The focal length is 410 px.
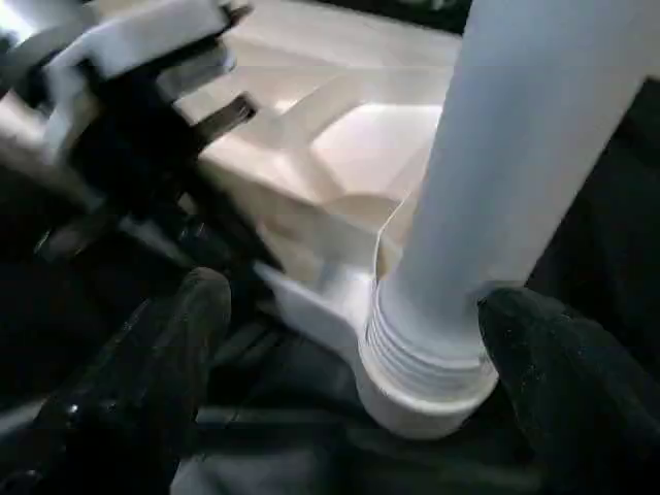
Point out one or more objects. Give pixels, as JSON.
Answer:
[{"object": "ridged-ended leg", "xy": [517, 185]}]

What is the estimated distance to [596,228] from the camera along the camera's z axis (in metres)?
0.27

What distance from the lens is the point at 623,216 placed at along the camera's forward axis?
0.28 metres

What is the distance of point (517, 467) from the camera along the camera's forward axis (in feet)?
0.54

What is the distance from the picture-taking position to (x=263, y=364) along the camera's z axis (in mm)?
192

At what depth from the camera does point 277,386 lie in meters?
0.19

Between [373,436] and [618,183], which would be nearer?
[373,436]

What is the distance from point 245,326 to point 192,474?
0.07 meters

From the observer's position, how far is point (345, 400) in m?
0.18

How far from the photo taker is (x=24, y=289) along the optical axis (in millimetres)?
214

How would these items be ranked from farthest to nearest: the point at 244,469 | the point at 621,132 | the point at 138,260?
the point at 621,132 → the point at 138,260 → the point at 244,469

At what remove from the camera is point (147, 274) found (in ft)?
0.73

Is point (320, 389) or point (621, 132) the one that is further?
point (621, 132)

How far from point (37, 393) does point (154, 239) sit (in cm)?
9.5

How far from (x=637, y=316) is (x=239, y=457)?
0.710ft

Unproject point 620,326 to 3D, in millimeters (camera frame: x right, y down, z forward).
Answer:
(154, 38, 213)

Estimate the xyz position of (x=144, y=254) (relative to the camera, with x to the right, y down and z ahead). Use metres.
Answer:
(-0.105, 0.000, 0.233)
